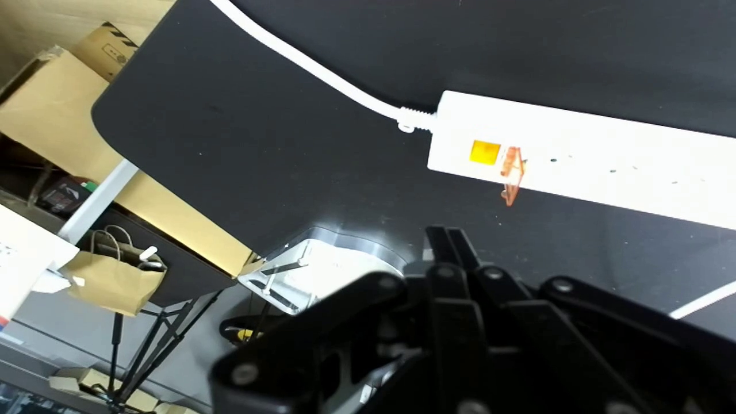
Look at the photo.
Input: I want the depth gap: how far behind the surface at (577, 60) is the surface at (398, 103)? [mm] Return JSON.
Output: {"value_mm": 63}
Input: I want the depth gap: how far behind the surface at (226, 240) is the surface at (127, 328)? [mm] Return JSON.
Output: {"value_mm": 391}
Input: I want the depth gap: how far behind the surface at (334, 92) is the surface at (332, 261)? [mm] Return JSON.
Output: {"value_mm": 179}
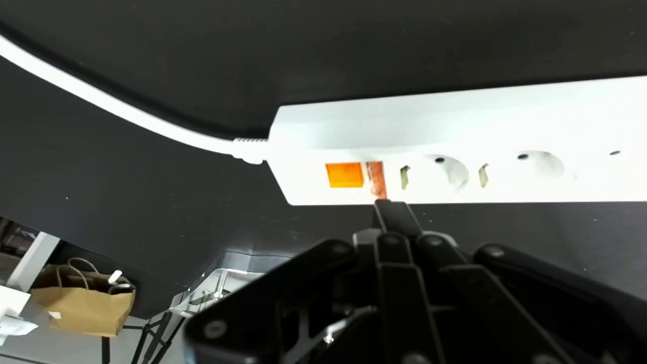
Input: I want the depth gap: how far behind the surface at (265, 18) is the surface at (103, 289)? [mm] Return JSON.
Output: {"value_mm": 1050}
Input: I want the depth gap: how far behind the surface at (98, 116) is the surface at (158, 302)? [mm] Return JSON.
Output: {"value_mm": 1157}
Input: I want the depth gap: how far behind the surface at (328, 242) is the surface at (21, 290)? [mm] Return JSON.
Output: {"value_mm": 701}
